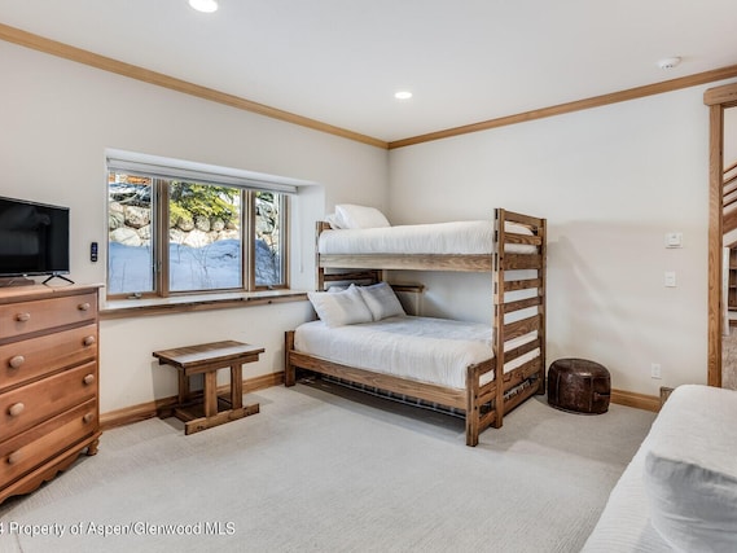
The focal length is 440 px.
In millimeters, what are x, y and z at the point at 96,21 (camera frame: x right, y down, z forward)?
(-1446, -1357, 2332)

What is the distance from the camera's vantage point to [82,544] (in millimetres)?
1725

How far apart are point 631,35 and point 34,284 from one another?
3626 mm

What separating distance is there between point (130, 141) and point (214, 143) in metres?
0.60

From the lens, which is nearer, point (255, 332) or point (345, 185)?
point (255, 332)

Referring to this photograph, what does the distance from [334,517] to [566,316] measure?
8.33 ft

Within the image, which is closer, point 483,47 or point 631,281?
point 483,47

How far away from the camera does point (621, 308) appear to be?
331 centimetres

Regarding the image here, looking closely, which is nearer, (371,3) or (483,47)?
(371,3)

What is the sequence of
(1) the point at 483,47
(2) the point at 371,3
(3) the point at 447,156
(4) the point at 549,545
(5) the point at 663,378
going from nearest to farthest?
(4) the point at 549,545, (2) the point at 371,3, (1) the point at 483,47, (5) the point at 663,378, (3) the point at 447,156

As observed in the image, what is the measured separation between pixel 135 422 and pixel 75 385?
0.77 meters

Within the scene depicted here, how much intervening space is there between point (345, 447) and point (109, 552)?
1255 millimetres

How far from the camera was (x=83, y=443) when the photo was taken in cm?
235

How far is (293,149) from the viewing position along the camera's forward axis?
3.90 metres

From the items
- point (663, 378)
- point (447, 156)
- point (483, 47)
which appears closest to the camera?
point (483, 47)

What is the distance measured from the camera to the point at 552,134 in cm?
361

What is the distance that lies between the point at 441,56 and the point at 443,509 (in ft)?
8.29

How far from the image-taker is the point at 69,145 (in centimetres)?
268

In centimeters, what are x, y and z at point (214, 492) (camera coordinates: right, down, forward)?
(-74, 103, 209)

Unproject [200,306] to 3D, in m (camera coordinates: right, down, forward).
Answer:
(-1.27, 0.22, 3.30)

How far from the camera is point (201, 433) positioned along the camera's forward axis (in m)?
2.79

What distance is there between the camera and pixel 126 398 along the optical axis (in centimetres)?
294

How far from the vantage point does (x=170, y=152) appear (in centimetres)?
312
